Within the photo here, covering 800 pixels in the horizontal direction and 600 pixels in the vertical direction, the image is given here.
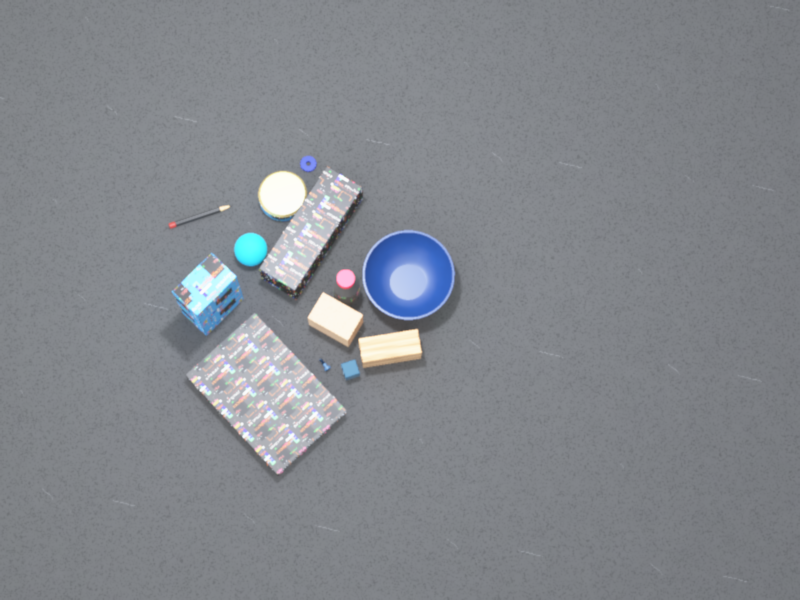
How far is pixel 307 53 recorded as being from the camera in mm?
3147

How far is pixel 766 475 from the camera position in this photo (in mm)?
2980

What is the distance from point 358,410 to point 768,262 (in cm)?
76.9

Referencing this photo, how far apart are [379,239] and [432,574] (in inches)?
23.33

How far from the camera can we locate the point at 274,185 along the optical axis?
10.016 ft

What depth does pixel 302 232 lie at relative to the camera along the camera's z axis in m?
2.997

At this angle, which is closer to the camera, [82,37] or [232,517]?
[232,517]

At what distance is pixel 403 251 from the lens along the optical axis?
3.049 m

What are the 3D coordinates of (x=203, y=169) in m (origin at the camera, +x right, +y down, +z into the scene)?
(-0.350, -0.232, 3.095)

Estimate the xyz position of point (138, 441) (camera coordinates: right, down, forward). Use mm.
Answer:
(-448, 243, 2981)

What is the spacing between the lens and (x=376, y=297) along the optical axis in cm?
301.4

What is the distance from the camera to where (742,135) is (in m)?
3.121

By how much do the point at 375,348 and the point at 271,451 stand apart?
0.249 m

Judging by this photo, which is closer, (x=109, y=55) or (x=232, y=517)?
(x=232, y=517)

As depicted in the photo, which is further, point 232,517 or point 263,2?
point 263,2

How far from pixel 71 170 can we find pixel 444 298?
705mm

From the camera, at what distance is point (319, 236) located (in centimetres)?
299.6
